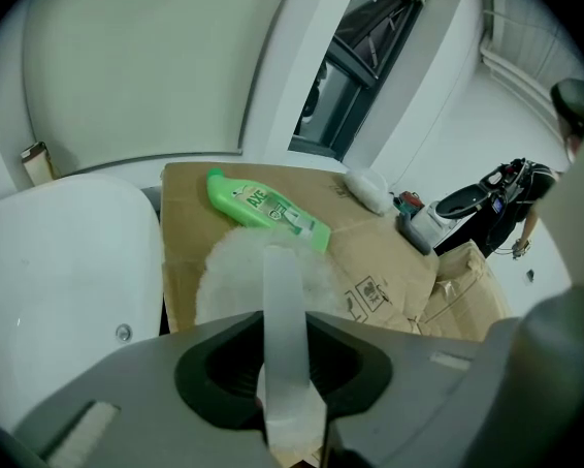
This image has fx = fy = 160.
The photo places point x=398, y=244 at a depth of 15in.
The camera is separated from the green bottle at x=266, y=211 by 9in.
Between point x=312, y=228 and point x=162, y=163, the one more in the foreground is point x=312, y=228.
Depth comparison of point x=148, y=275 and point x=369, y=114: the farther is point x=369, y=114.
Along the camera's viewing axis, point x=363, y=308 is 8in out.
